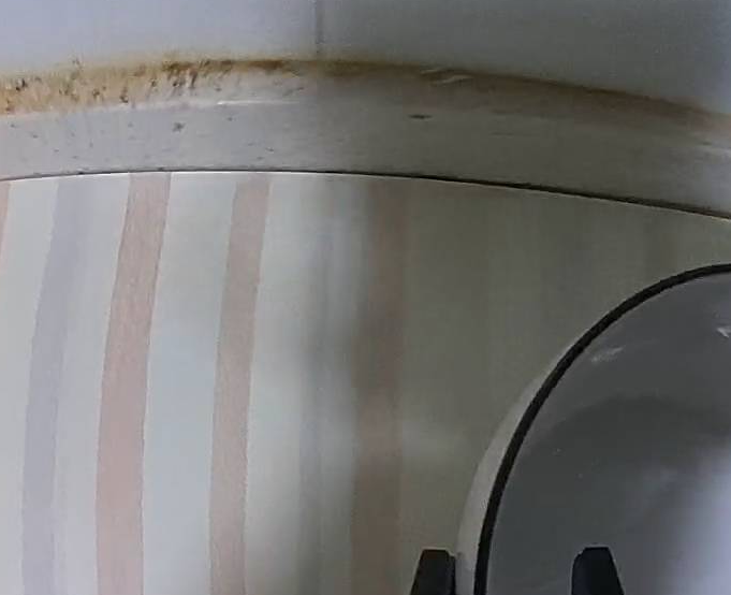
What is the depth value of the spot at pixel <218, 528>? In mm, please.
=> 194 millimeters.
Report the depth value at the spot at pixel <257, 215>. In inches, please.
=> 8.7 inches.
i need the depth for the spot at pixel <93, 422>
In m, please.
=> 0.203 meters.
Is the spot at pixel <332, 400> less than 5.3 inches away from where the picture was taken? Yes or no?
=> No.
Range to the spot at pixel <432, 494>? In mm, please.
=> 197 millimeters.
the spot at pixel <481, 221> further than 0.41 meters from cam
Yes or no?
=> No.
